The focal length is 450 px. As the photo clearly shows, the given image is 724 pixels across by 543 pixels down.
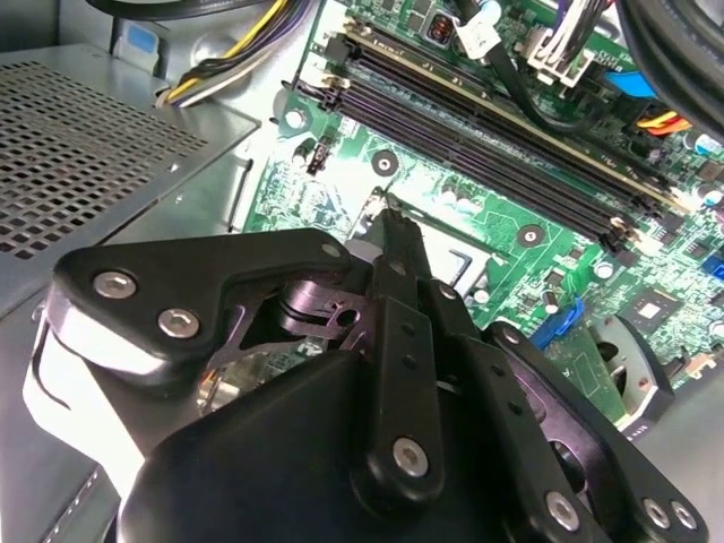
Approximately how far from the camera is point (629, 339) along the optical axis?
18.0cm

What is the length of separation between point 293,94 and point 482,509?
0.17m

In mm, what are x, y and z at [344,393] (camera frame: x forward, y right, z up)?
(79, -3, -22)

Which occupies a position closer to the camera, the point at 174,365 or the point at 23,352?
the point at 174,365

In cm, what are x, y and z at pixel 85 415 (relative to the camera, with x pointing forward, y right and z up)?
(7.1, -4.4, -2.3)

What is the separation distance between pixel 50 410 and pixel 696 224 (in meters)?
0.23

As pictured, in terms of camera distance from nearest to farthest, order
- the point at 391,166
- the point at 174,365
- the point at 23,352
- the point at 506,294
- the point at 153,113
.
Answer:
the point at 174,365, the point at 23,352, the point at 153,113, the point at 391,166, the point at 506,294

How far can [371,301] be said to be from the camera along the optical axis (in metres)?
0.10

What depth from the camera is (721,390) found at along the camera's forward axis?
232 mm

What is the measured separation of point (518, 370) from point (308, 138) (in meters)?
0.14

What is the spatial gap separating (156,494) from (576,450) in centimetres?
8.7

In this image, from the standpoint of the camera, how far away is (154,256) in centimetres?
8.2

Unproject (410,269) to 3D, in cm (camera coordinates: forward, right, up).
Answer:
(12.7, 1.4, 0.0)

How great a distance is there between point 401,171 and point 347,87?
4.3 cm

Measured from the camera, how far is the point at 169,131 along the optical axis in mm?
168

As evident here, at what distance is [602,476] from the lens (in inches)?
3.52

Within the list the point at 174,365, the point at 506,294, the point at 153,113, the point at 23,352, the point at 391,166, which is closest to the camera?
the point at 174,365

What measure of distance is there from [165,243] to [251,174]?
0.14 metres

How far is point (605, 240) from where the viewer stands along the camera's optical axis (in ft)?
0.63

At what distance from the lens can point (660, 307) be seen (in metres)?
0.21

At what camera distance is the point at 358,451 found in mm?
65

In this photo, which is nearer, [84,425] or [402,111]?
[84,425]

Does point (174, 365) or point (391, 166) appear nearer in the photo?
point (174, 365)
